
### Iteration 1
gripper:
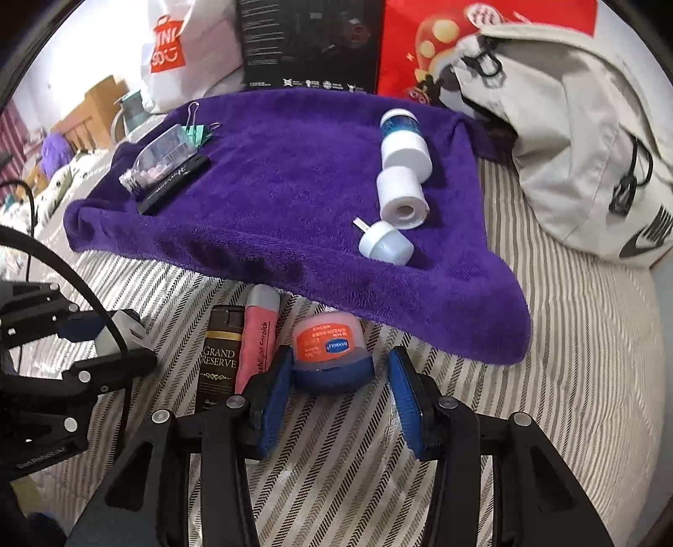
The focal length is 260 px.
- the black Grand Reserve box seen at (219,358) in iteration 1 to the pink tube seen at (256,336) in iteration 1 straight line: 2 cm

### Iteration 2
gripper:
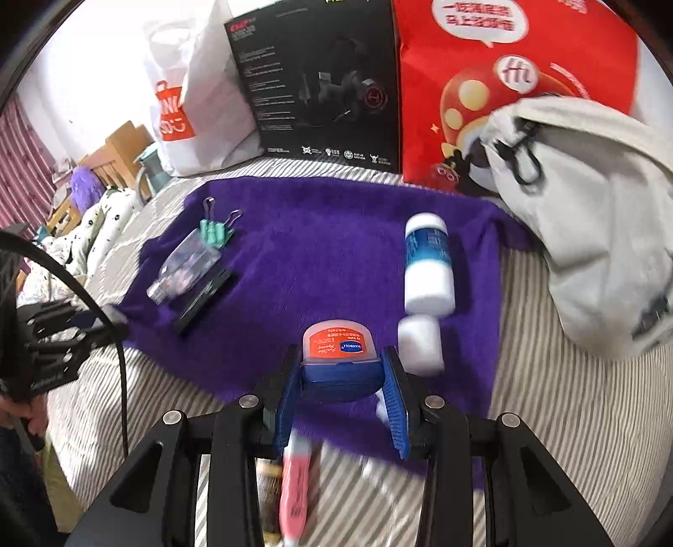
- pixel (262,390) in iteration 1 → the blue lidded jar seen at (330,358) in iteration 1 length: 3 cm
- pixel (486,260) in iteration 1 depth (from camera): 11 cm
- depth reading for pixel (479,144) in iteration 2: 19 cm
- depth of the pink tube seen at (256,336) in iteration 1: 12 cm
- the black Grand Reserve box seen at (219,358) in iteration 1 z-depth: 11 cm
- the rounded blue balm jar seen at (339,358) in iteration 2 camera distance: 11 cm
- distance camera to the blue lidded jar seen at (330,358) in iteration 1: 11 cm
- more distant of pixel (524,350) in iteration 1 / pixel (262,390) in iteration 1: pixel (524,350) in iteration 1
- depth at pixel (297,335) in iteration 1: 12 cm
